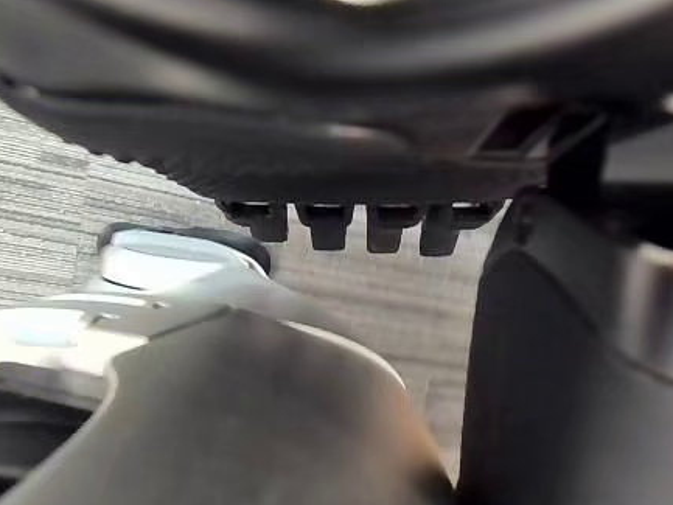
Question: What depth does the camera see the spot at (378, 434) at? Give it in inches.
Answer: 2.8

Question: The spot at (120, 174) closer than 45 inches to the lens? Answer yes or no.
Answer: Yes.

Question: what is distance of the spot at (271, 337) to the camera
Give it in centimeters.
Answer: 9.4

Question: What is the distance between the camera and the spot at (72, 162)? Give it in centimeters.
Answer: 54.7

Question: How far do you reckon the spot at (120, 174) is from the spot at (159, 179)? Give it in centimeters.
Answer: 4.1

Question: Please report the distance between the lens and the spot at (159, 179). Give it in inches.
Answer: 22.5

